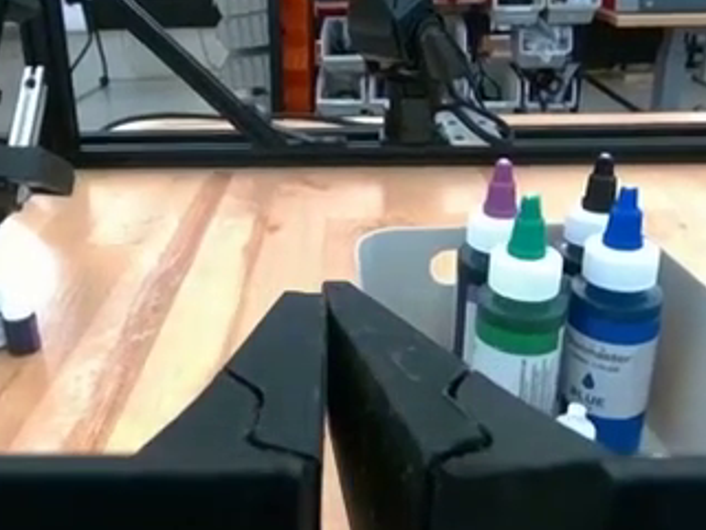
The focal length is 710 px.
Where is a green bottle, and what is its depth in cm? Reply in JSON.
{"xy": [520, 324], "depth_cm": 27.5}
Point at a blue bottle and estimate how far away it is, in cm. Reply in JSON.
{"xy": [616, 300], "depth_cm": 27.7}
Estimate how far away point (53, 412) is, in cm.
36.4
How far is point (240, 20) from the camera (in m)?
2.685
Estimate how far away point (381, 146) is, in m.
0.689
